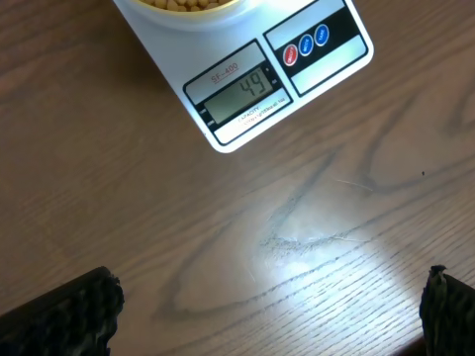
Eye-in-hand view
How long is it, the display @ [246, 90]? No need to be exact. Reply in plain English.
5 cm, roughly.
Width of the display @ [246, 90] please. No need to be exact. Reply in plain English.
Around 2 cm, I'd say.
